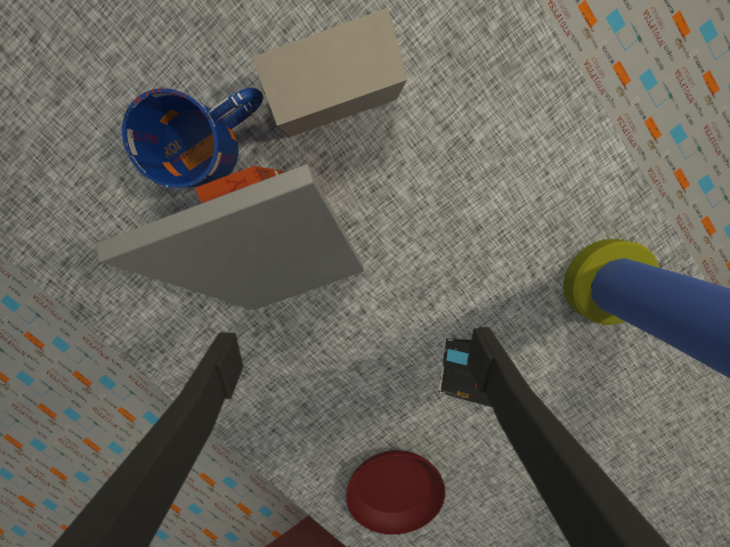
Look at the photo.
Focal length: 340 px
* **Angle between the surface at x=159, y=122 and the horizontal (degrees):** 86
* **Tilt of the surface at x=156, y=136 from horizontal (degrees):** 86
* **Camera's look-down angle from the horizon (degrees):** 75
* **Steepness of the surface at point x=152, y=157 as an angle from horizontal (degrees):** 88
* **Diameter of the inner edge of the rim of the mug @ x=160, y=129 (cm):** 6.7
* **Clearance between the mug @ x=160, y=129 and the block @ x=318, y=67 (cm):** 0.7
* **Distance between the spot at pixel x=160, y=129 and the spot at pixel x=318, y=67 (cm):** 15.7
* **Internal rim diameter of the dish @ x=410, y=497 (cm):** 11.7
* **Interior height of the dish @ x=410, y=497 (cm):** 1.9
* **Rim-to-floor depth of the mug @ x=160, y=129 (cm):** 5.0
